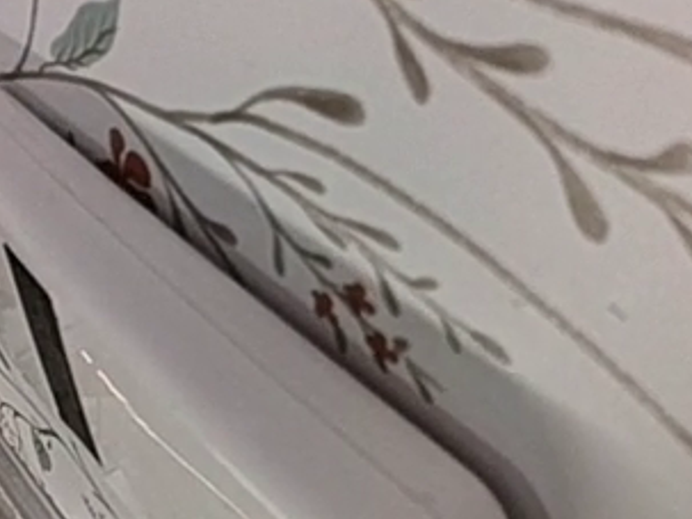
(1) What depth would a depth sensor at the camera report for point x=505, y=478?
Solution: 7.0 cm
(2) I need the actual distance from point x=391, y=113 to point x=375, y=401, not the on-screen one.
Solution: 2.7 cm
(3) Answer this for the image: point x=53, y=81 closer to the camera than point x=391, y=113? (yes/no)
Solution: no
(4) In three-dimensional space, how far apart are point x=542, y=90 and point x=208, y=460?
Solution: 4.6 cm
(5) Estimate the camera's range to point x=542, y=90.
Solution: 5.2 cm
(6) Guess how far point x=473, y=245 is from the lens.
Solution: 6.3 cm
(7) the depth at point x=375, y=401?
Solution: 7.3 cm
